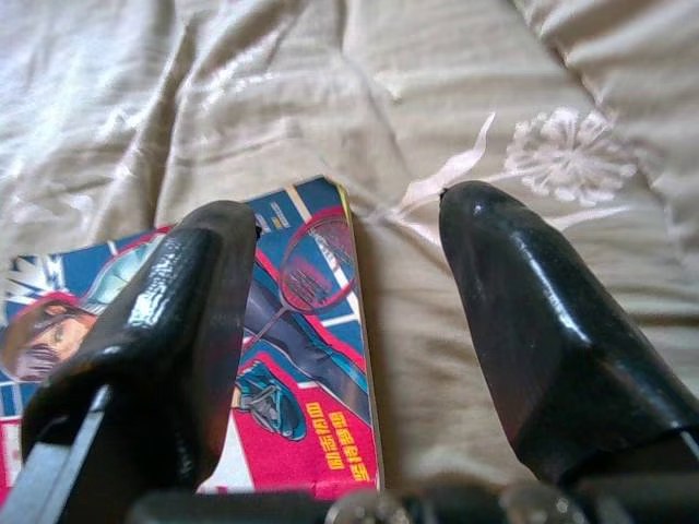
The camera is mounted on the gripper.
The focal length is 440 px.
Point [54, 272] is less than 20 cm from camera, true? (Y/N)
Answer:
N.
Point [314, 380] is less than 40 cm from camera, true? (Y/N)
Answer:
Y.
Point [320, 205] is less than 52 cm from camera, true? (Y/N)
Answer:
Y.
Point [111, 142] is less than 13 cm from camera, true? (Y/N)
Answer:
N.
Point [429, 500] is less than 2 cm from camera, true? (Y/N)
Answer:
N.
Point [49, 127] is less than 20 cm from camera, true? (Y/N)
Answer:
N.
